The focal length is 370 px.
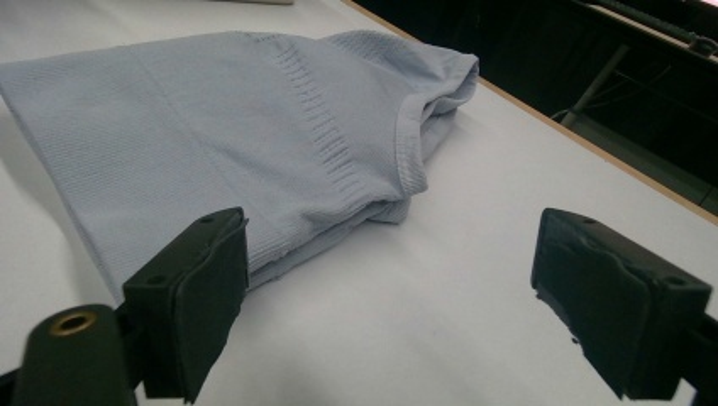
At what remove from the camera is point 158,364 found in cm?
6.5

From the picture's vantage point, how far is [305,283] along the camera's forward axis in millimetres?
161

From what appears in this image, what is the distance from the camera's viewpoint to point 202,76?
0.193 m

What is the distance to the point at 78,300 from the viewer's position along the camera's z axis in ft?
0.416

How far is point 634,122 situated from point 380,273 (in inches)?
67.50

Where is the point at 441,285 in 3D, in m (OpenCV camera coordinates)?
(0.042, 0.041, 0.185)

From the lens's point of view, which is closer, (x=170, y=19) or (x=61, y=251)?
(x=61, y=251)

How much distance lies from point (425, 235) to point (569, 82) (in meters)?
1.664

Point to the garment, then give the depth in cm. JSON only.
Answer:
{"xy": [237, 127], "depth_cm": 18.3}

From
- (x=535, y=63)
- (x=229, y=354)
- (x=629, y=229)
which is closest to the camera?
(x=229, y=354)

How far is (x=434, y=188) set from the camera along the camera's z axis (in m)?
0.247

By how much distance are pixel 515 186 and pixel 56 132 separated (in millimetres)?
283

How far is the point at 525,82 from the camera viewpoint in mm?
1697

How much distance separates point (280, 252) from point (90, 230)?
0.075 m

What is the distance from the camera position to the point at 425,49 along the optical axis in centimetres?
30.7

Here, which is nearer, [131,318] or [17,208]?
[131,318]

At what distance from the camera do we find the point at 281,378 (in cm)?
12.9

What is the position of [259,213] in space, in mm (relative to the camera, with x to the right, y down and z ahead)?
(-41, 5, 153)
